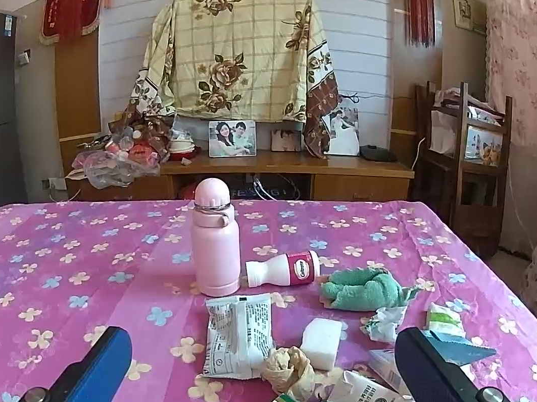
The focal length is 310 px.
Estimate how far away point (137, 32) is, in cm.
137.8
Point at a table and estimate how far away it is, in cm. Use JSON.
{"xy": [25, 268], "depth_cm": 50.0}
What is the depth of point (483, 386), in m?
0.27
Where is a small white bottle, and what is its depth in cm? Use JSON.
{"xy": [285, 268], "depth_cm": 45.2}
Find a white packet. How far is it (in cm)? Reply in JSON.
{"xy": [239, 333], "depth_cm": 34.0}
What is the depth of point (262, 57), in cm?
139.1
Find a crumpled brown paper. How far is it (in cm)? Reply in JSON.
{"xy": [290, 369], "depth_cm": 27.6}
